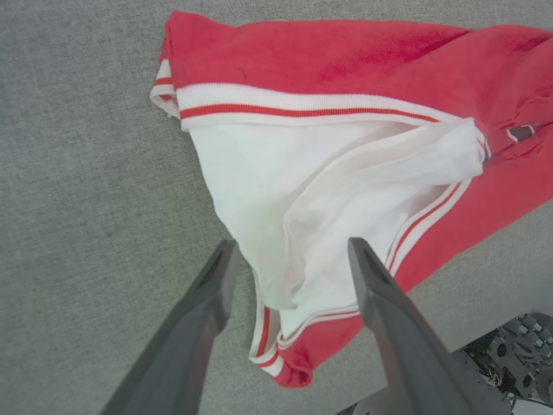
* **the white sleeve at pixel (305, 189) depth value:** 15.7 cm
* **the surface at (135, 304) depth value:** 16.0 cm
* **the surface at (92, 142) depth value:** 15.0 cm
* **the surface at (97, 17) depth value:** 15.1 cm
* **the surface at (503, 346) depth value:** 49.3 cm
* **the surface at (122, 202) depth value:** 15.4 cm
